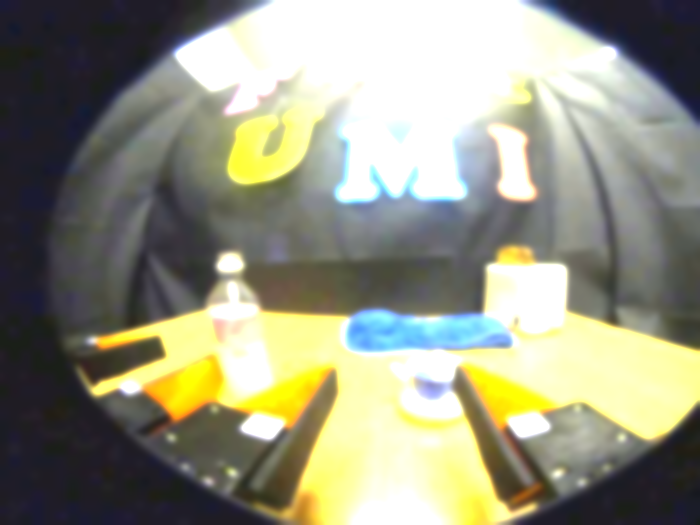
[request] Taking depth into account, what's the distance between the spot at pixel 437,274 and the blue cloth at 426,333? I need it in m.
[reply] 0.258
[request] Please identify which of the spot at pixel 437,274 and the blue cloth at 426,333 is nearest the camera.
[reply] blue cloth at 426,333
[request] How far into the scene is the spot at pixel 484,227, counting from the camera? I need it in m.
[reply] 0.600
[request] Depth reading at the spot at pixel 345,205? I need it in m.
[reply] 0.653
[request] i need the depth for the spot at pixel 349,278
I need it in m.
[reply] 0.659
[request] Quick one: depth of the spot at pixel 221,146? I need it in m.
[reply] 0.677
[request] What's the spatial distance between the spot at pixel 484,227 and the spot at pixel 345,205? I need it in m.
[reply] 0.420
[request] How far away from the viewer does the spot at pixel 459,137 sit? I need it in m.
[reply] 0.614
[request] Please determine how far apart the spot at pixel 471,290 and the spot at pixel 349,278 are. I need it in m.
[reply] 0.359
